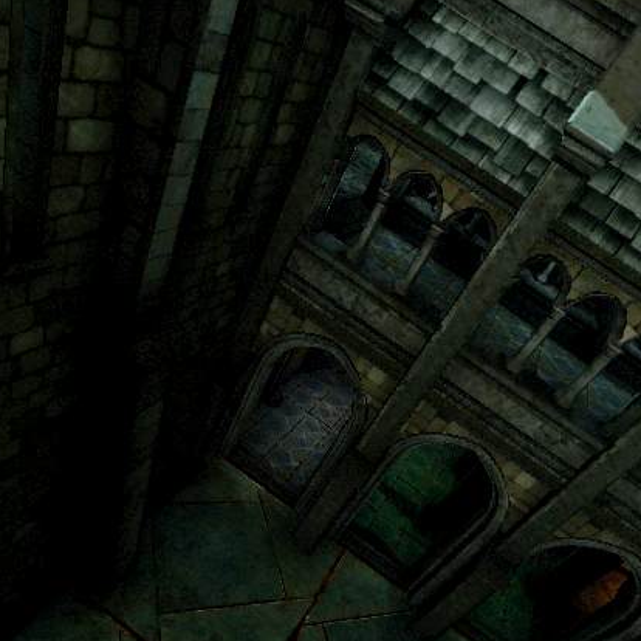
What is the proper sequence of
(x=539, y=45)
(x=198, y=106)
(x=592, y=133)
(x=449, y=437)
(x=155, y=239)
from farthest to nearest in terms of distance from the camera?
(x=449, y=437), (x=539, y=45), (x=592, y=133), (x=155, y=239), (x=198, y=106)

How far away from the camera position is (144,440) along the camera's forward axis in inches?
271

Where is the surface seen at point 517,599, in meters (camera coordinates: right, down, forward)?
(5.17, 7.32, 11.69)

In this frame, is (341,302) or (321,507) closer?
(341,302)

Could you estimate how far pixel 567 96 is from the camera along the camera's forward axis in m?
6.94

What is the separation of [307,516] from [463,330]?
5.26m

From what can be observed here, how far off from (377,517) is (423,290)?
591 cm

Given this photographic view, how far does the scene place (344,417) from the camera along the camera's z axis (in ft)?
48.7

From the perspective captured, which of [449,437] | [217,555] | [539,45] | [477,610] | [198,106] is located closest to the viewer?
[198,106]

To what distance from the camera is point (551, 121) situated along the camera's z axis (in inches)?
270

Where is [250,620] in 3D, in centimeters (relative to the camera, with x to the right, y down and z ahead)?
(-131, 564, 883)

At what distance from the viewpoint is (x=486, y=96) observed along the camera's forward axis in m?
7.05

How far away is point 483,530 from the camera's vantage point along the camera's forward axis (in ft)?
29.1

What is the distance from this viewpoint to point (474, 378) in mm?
7929

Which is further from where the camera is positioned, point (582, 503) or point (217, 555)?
point (217, 555)

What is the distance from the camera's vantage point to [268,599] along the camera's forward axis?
30.4ft

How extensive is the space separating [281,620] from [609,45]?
426 inches

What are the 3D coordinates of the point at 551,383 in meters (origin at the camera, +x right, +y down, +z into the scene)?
(5.12, 1.40, 10.34)

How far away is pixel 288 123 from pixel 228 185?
1.27 meters

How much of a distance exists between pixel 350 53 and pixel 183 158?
337 centimetres

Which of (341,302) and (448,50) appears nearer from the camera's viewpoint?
(448,50)

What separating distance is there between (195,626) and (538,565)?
31.9ft

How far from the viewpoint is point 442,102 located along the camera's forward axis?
708 centimetres
